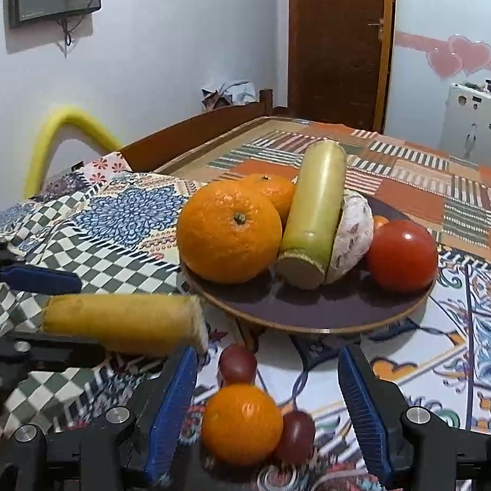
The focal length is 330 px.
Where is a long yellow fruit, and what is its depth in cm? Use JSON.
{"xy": [316, 204], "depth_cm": 21.3}
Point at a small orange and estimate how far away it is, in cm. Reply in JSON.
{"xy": [241, 422], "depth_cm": 12.2}
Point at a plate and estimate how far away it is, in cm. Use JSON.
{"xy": [348, 306], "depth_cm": 20.6}
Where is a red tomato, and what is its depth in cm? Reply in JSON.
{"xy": [404, 251], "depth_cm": 19.0}
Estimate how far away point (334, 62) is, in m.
2.238
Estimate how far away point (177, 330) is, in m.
0.168
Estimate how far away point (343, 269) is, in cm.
20.4
